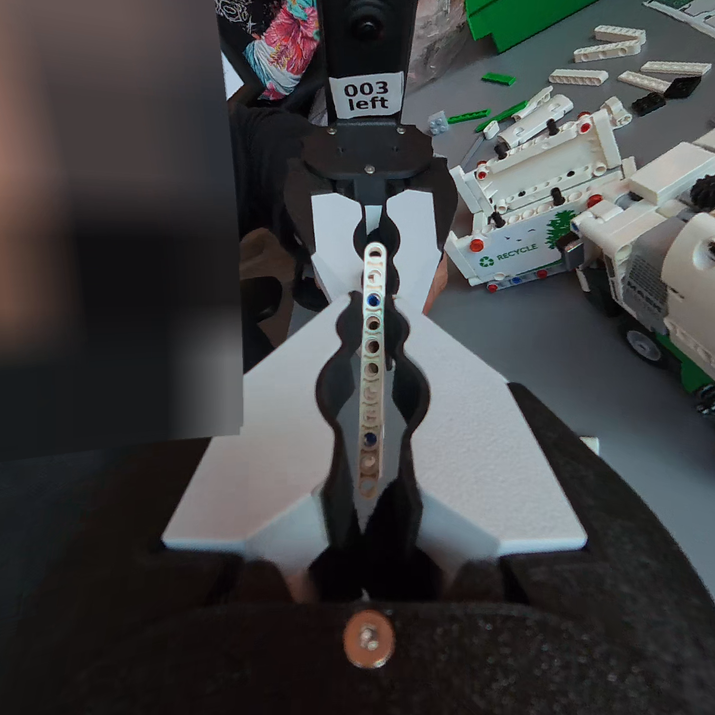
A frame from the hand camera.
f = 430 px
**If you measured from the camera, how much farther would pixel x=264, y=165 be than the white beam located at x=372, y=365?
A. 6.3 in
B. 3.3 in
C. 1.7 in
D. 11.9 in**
D. 11.9 in

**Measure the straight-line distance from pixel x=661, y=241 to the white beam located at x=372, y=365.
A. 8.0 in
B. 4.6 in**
B. 4.6 in

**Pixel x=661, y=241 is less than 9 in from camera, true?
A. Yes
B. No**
A. Yes

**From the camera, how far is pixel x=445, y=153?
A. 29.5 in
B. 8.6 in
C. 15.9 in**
C. 15.9 in

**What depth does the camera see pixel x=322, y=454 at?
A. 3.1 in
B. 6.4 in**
A. 3.1 in

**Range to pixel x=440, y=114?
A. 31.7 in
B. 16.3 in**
B. 16.3 in

